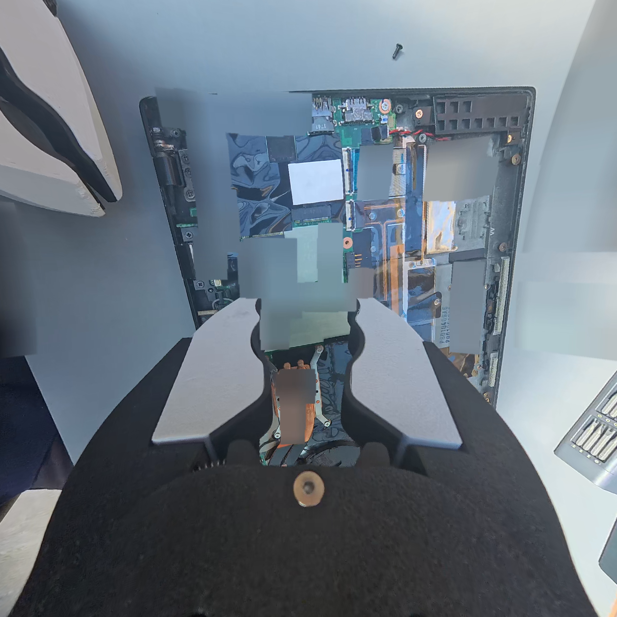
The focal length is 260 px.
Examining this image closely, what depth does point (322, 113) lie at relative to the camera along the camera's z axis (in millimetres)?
131

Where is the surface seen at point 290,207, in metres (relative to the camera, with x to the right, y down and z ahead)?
(-0.009, -0.055, 0.140)

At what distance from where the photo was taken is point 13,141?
0.261 feet

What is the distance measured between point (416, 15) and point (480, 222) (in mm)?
117

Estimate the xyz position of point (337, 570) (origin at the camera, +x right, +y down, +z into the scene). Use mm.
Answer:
(4, 41, 40)

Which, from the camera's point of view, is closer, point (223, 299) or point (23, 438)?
point (223, 299)

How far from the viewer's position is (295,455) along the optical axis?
0.184 m

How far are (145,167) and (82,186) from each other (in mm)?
42

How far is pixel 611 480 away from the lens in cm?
22.0

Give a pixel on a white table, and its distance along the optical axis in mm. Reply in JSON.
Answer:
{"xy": [100, 300], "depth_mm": 146}

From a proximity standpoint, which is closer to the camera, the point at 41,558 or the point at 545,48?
the point at 41,558

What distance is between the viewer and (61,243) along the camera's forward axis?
0.135m

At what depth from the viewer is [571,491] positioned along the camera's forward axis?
11.12 inches

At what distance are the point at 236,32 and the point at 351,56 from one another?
0.190 ft

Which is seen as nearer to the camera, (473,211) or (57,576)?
(57,576)

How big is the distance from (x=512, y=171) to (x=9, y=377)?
401 mm

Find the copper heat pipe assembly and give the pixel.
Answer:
(308, 417)

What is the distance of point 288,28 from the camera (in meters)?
0.128

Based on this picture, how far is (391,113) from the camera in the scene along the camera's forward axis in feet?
0.453

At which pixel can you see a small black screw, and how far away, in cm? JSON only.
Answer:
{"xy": [397, 51], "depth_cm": 13.8}
